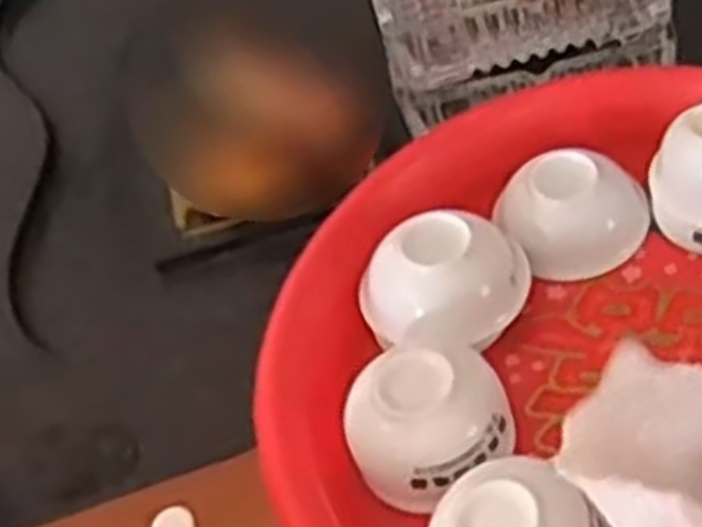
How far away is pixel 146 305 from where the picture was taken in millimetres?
483

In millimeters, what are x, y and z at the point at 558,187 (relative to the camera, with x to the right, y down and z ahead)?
(79, -29, 422)

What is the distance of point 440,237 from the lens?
407mm

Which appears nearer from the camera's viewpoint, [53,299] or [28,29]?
[53,299]

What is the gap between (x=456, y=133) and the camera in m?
0.45

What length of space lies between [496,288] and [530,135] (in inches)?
3.07

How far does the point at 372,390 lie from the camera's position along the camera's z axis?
1.237ft

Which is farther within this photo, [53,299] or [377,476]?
[53,299]

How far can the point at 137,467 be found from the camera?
428 mm

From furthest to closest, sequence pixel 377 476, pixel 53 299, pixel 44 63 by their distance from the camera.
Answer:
pixel 44 63
pixel 53 299
pixel 377 476

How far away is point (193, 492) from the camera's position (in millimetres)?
408

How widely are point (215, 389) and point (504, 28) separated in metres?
0.18

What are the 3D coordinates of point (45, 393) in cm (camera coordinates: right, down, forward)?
(-10.9, 4.9, 46.7)

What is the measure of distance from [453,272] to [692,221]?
0.304 ft

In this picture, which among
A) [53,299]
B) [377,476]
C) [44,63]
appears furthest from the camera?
[44,63]

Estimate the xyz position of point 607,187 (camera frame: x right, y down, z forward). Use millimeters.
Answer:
(98, -29, 423)

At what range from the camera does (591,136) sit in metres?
0.45

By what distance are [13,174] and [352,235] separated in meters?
0.18

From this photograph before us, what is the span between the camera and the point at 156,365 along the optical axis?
46.1 cm

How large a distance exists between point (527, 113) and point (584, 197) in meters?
0.05

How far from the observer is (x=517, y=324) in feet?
1.36

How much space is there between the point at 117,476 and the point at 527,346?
0.494 feet
